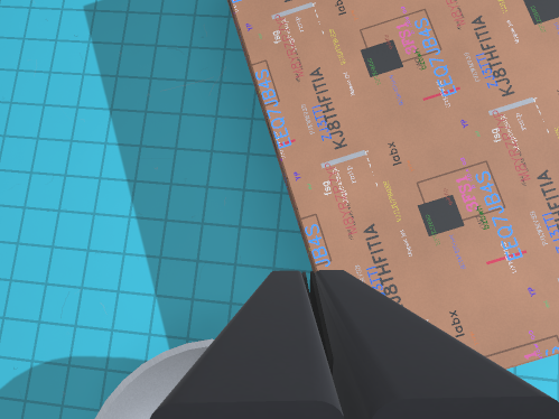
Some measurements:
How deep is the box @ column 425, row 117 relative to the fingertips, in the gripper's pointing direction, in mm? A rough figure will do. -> 133 millimeters
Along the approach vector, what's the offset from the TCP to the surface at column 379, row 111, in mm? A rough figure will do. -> 137 millimeters
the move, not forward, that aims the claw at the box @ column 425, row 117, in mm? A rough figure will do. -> 67 millimeters to the right; 14 millimeters up
